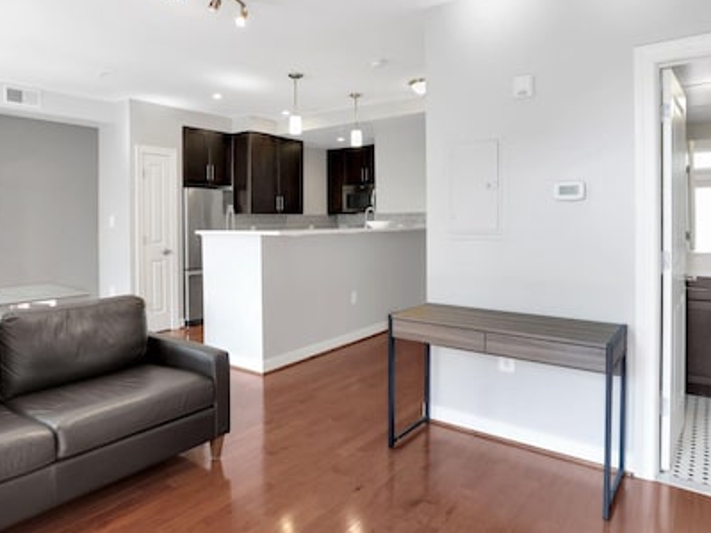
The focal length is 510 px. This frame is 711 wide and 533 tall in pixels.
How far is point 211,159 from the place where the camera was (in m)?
6.43

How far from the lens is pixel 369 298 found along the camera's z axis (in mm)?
5521

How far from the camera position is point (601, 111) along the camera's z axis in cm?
275

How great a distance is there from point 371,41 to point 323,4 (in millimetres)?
803

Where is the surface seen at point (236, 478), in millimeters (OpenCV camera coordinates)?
(-612, 1059, 2618)

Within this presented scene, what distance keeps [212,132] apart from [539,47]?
4600 millimetres

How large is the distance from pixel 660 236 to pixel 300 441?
2.23m

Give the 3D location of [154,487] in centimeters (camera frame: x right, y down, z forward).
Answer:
(-99, 107, 251)

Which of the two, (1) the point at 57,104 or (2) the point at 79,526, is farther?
(1) the point at 57,104

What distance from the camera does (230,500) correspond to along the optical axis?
242cm

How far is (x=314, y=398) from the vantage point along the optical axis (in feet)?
12.3

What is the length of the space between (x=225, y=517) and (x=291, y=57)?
3485 mm

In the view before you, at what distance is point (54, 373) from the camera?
2.54 m

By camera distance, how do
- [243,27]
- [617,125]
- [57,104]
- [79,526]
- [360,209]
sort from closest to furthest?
[79,526] < [617,125] < [243,27] < [57,104] < [360,209]

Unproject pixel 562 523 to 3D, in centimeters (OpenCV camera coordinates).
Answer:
(87, 109, 235)

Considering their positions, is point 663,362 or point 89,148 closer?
point 663,362

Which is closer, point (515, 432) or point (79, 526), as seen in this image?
point (79, 526)

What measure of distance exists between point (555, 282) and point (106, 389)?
2.45 meters

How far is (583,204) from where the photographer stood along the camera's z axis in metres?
2.84

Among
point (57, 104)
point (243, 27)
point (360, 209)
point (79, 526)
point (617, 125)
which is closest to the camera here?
point (79, 526)

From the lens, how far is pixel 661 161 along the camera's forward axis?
8.68 feet

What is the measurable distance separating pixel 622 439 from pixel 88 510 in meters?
2.59

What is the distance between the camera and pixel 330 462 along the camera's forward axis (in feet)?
9.24
